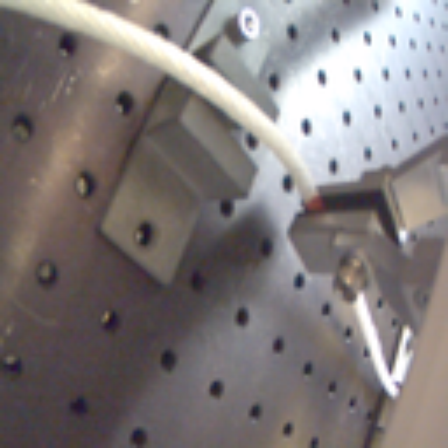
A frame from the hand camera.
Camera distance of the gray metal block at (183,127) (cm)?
10.1 centimeters
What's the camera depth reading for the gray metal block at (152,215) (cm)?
12.2 centimeters
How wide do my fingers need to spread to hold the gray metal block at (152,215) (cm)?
2.9 centimeters
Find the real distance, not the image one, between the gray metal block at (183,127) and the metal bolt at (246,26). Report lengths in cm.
6.1 centimeters
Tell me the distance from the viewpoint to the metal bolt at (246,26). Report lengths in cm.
14.2 centimeters
